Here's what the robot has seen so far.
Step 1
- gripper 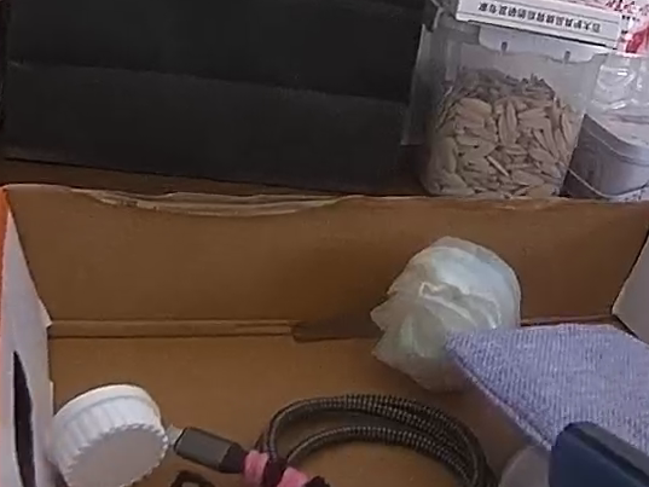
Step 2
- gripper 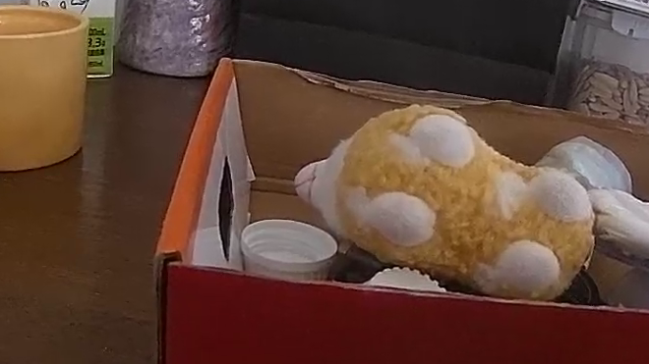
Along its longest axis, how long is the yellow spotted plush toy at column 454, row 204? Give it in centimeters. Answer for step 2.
10.2
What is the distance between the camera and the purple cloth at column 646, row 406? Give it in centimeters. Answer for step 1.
29.0
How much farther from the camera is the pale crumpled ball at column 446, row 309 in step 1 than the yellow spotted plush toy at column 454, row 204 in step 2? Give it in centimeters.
9.2
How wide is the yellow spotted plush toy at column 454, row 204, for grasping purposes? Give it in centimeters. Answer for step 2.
5.4
